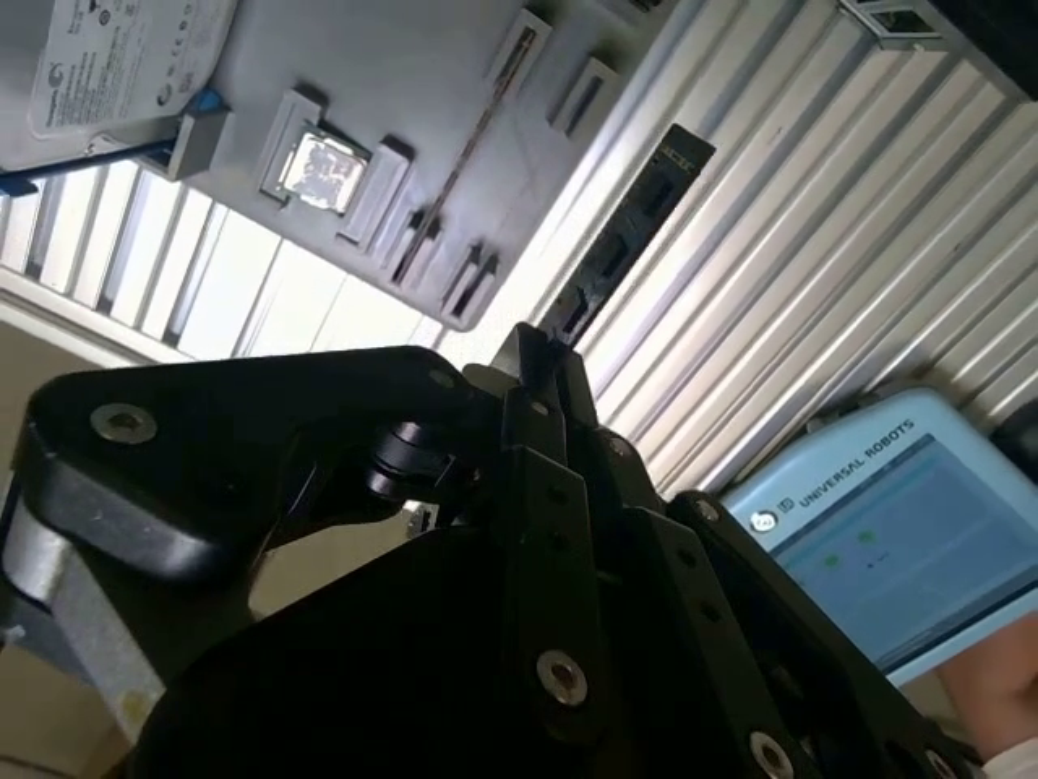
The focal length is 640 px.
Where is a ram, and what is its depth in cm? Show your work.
Pixel: (631, 236)
Endpoints: (555, 334), (695, 135)
Apparent size = √((695 - 555)² + (334 - 135)²) = 243 px
Real size ≈ 5.2 cm
Distance from the camera = focal length · real size / apparent size = 640 · 5.2 / 243 = 13.7 cm
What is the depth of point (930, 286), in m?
0.359
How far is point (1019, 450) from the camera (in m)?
0.404
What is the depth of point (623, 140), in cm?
32.3
